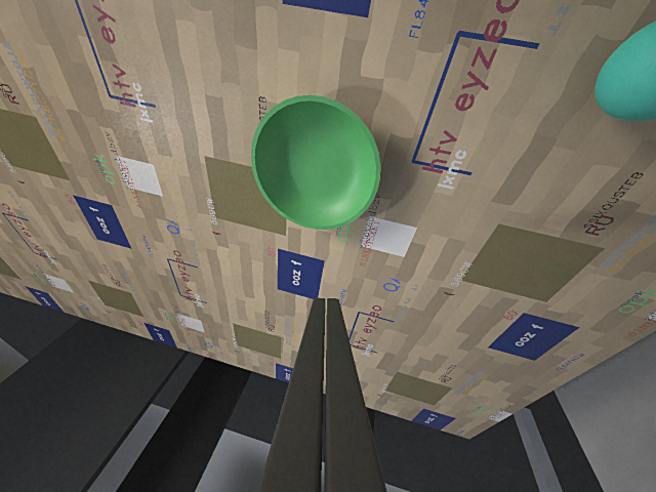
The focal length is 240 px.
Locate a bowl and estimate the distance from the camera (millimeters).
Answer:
(316, 162), 179 millimeters

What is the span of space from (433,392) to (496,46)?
375 millimetres

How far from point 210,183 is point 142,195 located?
0.09 meters

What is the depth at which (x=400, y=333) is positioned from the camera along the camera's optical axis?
277 mm

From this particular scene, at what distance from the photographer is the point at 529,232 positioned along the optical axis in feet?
0.58

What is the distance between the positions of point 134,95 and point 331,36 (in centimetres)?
15.7

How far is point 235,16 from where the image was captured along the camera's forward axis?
0.469 ft

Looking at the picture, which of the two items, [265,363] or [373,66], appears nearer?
[373,66]

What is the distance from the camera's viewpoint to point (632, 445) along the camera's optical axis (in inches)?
13.93

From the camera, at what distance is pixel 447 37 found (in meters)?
0.13

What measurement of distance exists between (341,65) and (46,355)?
1.71 meters

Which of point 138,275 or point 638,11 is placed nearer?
point 638,11

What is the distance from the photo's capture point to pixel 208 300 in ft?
1.07

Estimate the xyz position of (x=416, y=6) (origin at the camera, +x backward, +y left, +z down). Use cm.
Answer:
(-12.4, -4.6, -12.3)

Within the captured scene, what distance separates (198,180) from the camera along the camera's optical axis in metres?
0.22

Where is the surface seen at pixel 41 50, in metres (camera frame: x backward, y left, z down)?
(-0.180, 0.214, -0.146)

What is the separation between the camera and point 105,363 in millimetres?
1099

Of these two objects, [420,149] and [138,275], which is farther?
[138,275]
